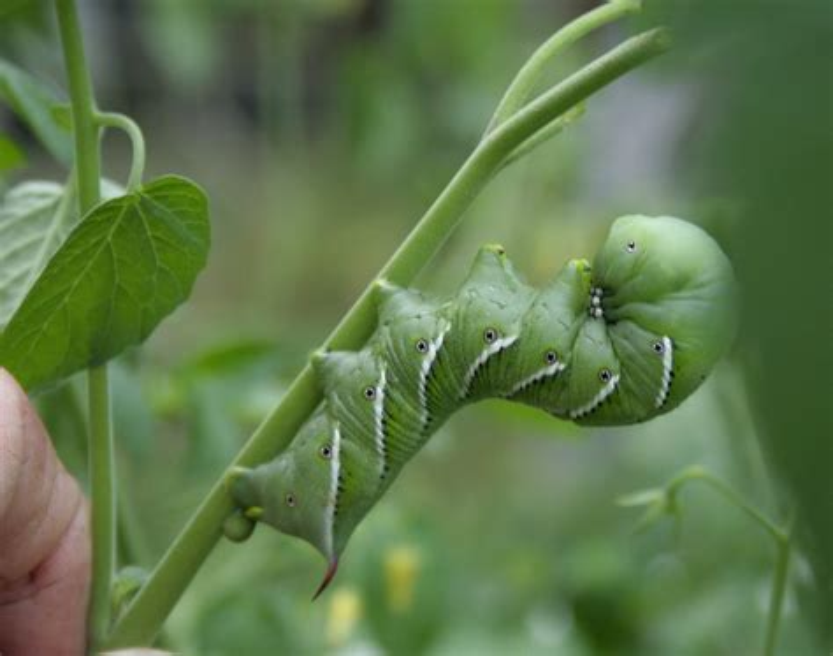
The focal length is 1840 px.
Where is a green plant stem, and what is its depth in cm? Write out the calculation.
Location: (364, 324)
Edge pixels: (106, 641), (659, 29)
Span in pixels = √((659 − 106)² + (641 − 29)²) = 825 px
Physical span ≈ 10.5 cm
Distance from the camera = focal length × physical span ÷ span in pixels = 1840 × 10.5 ÷ 825 = 23.4 cm
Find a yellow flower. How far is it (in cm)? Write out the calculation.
Location: (401, 577)
Edge pixels: (398, 612), (403, 546)
Span in pixels = √((403 − 398)² + (612 − 546)²) = 66 px
Physical span ≈ 1.3 cm
Distance from the camera = focal length × physical span ÷ span in pixels = 1840 × 1.3 ÷ 66 = 36.2 cm
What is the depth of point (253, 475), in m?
0.24
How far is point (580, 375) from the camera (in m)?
0.24
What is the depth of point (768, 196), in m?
0.12
